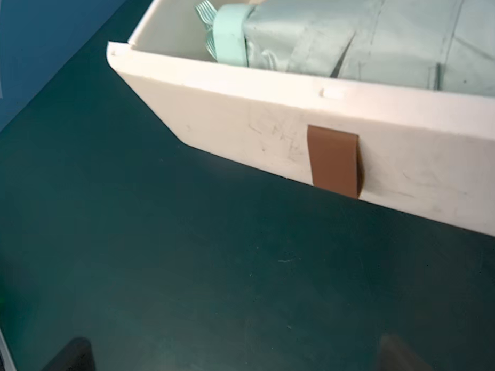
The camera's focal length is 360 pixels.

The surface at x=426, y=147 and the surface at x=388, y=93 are 2.3 cm apart.
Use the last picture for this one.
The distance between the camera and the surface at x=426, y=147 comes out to 13.6 cm.
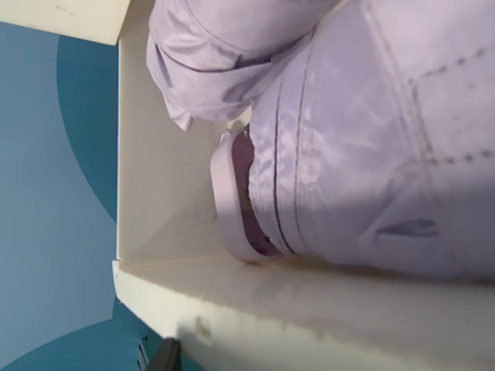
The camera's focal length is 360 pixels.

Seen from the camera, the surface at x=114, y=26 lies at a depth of 18.5 cm.
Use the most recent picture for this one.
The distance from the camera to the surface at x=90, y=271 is 66.9 cm.
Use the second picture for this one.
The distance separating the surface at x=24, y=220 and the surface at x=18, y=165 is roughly 9.0 cm.
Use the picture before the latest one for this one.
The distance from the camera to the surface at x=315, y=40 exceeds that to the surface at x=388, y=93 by 3.8 cm.
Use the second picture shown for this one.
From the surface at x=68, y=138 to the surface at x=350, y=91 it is 65.5 cm.
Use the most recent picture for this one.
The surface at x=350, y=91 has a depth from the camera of 7.4 cm.
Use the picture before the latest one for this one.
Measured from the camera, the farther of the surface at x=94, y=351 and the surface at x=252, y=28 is the surface at x=94, y=351.
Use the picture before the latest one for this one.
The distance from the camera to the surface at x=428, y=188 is 15.8 cm.
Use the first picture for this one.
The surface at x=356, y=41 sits 16.6 cm from the camera.
